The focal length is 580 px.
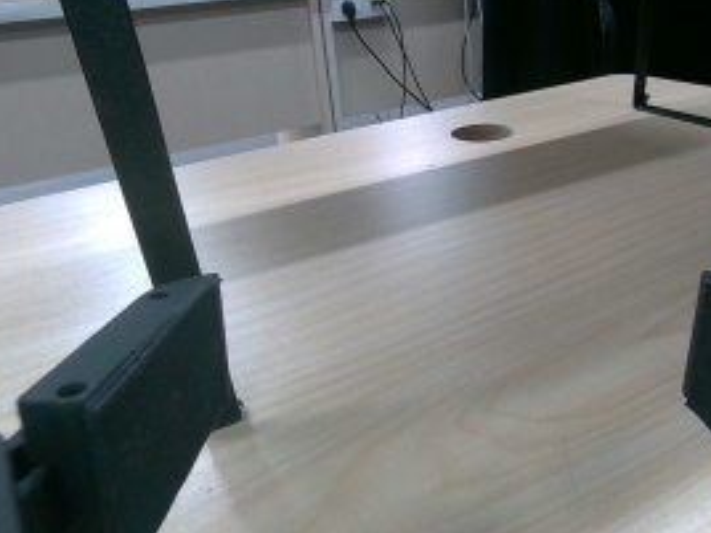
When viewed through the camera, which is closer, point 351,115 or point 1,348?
point 1,348

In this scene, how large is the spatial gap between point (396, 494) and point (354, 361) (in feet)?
0.178

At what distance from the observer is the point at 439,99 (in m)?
1.685

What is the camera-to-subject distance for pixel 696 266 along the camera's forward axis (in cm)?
21.6

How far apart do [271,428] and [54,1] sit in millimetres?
1309

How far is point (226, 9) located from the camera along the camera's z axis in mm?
1333

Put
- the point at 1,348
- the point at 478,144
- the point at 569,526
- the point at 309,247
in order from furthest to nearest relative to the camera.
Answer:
the point at 478,144, the point at 309,247, the point at 1,348, the point at 569,526

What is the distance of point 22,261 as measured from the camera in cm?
27.9

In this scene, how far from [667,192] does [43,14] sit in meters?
1.282

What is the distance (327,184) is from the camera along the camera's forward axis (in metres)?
0.327

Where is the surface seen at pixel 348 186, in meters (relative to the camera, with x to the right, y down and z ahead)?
(-0.003, -0.044, 0.322)

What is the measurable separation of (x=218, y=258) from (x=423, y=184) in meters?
0.118

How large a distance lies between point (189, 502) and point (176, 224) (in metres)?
0.070

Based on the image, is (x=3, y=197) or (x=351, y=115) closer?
(x=3, y=197)

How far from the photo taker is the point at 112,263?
26.9cm

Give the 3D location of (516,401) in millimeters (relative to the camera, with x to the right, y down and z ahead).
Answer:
(47, 39, 165)

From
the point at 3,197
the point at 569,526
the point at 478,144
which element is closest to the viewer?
the point at 569,526

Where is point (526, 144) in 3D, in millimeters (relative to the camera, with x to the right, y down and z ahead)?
(109, -78, 357)

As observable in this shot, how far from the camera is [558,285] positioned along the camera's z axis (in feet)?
0.707

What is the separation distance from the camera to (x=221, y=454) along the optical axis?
0.161 metres

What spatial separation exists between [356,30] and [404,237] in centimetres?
137.5

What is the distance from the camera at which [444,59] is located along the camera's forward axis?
5.379 ft

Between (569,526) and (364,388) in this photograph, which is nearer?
(569,526)
